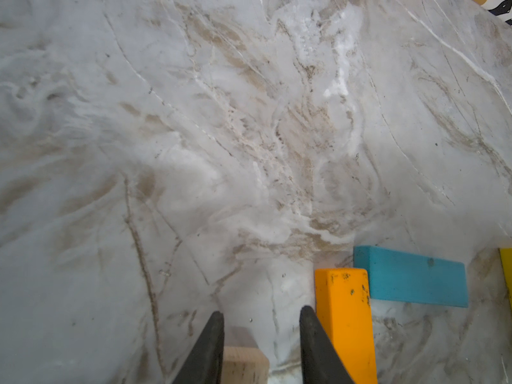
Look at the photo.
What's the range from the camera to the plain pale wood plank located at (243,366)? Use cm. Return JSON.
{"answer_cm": 10}
